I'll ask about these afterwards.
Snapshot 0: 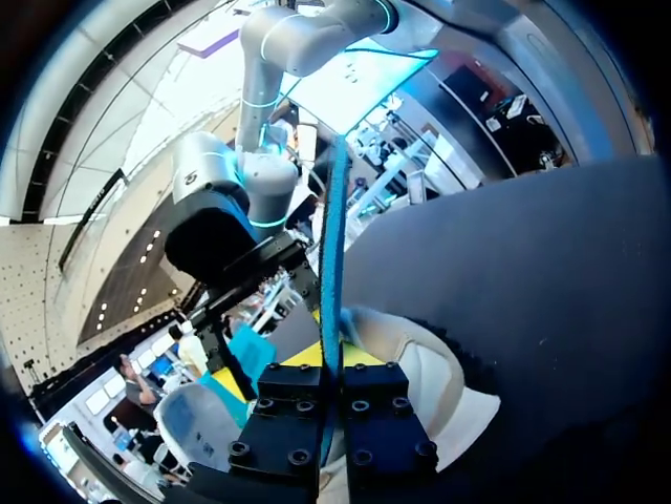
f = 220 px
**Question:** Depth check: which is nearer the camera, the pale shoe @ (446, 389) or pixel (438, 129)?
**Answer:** the pale shoe @ (446, 389)

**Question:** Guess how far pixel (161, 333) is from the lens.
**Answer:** 5.38 m

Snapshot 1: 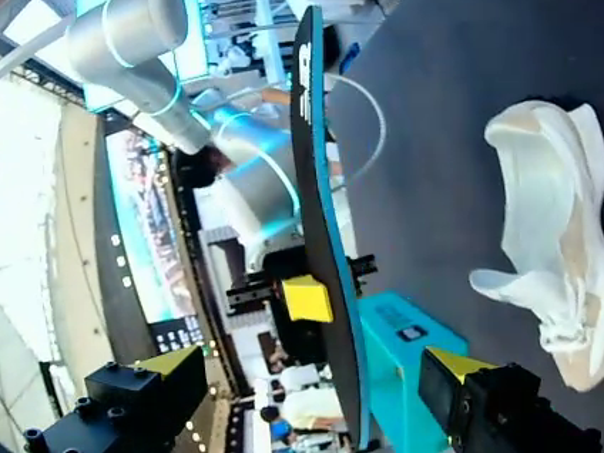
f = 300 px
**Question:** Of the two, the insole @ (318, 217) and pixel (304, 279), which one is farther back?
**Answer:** pixel (304, 279)

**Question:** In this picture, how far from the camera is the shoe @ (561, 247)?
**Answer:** 0.15 m

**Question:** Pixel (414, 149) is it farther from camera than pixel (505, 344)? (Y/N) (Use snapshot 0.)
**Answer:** Y

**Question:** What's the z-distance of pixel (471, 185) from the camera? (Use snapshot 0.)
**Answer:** 1.59 m

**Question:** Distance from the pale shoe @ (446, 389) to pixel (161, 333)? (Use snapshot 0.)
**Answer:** 8.17 m

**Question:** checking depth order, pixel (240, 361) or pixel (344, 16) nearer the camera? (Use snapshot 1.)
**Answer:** pixel (344, 16)

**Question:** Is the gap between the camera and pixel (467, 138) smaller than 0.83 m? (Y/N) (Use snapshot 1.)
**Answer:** Y

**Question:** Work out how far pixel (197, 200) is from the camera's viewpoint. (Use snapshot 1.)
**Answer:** 6.56 m

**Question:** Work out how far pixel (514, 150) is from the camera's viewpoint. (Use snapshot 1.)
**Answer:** 0.20 m

